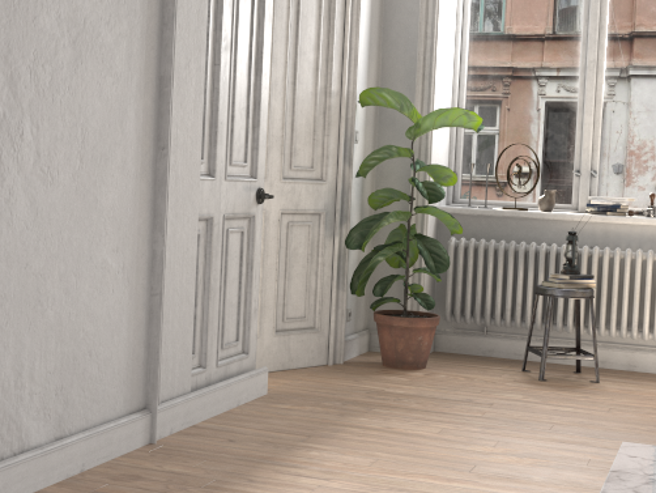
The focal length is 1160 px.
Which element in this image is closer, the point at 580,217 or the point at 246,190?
the point at 246,190

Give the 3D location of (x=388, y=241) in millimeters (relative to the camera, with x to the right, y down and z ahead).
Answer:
(368, -33, 7060)

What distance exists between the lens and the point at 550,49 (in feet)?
24.6

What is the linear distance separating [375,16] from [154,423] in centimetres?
349

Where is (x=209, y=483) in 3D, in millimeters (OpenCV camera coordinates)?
(-417, 831, 4084)

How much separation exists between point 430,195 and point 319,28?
1.14 meters

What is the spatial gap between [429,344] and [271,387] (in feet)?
4.02

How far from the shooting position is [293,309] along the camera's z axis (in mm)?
6561

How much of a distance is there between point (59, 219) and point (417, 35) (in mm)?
3847

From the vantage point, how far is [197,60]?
15.9 ft

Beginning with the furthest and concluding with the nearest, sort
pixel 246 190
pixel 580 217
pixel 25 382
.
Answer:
1. pixel 580 217
2. pixel 246 190
3. pixel 25 382

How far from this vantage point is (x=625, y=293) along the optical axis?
23.0 ft

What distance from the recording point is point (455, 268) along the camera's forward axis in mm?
7438

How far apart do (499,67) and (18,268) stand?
4.61 m

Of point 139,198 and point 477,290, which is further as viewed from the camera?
point 477,290

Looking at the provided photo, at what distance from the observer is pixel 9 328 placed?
12.1 ft

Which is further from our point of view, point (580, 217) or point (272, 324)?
point (580, 217)

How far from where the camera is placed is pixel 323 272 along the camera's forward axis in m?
6.69

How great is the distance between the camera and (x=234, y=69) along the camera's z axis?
17.4 ft

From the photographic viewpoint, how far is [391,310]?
704 cm

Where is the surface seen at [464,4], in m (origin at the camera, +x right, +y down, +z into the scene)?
(0.90, -1.60, 7.65)

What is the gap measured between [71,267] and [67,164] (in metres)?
0.36

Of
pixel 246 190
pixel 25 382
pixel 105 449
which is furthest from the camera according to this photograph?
pixel 246 190
